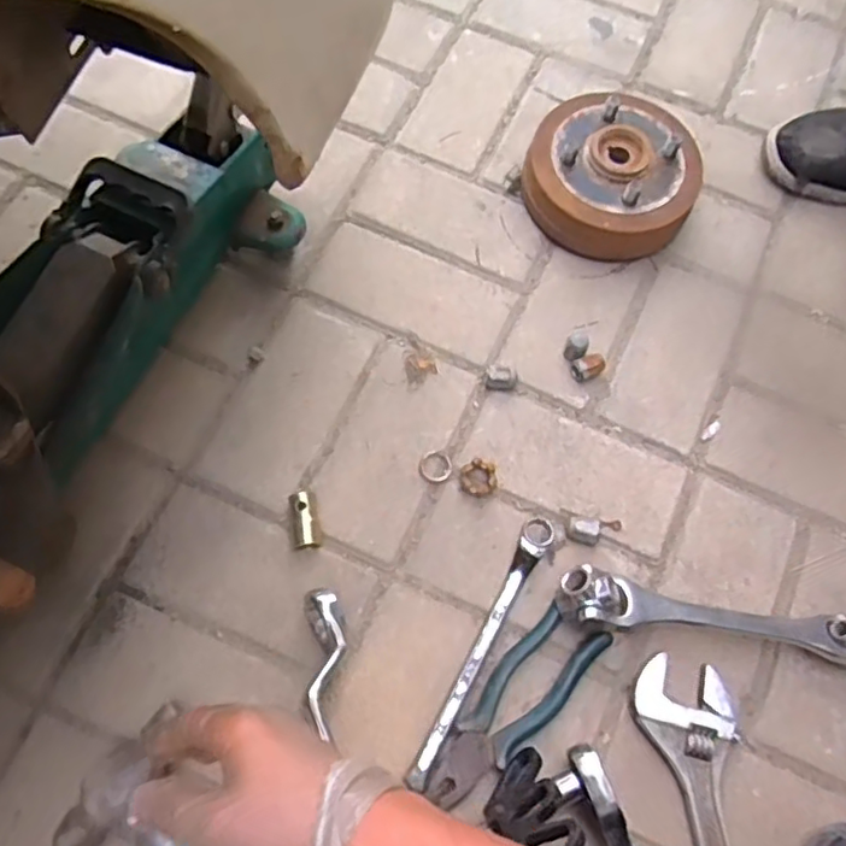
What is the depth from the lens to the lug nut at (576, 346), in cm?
68.1
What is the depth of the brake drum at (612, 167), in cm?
73.0
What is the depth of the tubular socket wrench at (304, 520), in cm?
61.4
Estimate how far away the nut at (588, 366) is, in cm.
67.6
